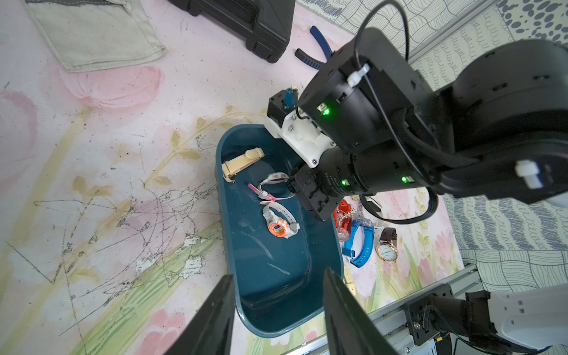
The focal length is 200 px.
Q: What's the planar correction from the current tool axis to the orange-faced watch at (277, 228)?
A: left by 0.003 m, down by 0.116 m
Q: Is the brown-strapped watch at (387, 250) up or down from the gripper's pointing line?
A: down
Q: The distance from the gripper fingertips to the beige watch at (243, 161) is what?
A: 0.207 m
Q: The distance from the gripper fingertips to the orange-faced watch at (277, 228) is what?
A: 0.204 m
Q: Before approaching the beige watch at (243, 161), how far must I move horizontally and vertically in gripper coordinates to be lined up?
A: left by 0.052 m, down by 0.026 m
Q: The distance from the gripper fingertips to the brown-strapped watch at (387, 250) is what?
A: 0.397 m
